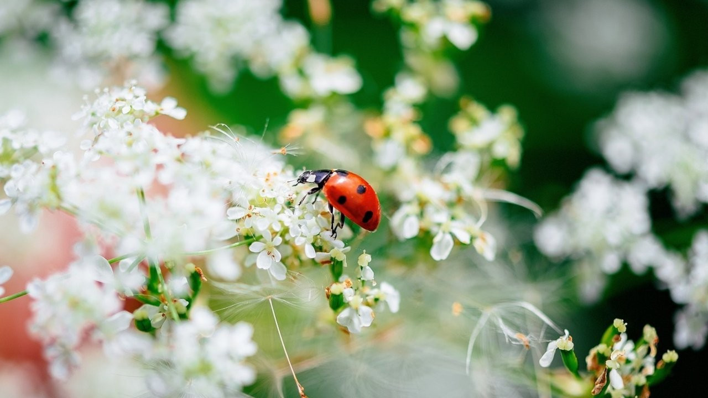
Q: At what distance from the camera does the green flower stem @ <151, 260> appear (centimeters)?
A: Looks like 5.2 cm.
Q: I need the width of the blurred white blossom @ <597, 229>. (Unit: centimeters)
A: I'd say 1.1 cm.
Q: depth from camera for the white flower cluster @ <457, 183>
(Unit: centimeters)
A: 6.6 cm from the camera.
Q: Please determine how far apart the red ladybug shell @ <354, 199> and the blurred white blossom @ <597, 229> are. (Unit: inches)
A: They're about 1.3 in apart.
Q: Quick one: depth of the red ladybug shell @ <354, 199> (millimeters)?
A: Maybe 59 mm.
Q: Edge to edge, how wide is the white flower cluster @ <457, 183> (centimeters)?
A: My estimate is 1.1 cm.
